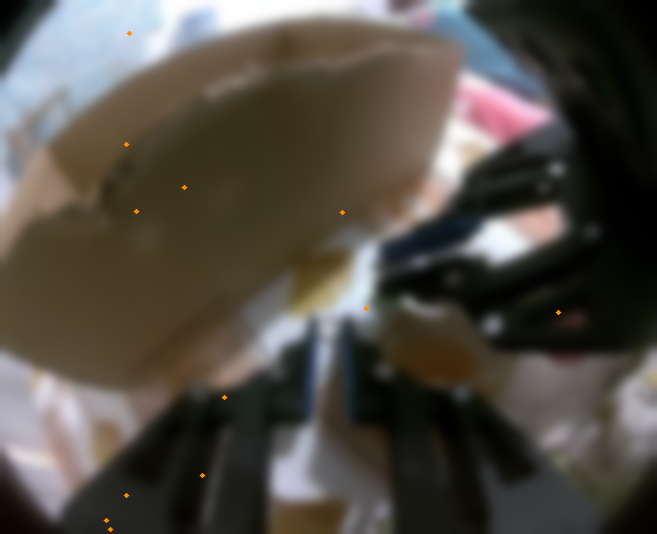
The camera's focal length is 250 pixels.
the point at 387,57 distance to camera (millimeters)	77
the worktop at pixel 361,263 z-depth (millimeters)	150
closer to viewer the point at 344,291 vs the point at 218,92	point at 218,92
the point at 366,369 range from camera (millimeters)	82
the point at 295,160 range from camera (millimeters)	89
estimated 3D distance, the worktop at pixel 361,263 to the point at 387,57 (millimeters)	112
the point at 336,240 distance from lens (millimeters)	159
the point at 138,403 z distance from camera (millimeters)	101
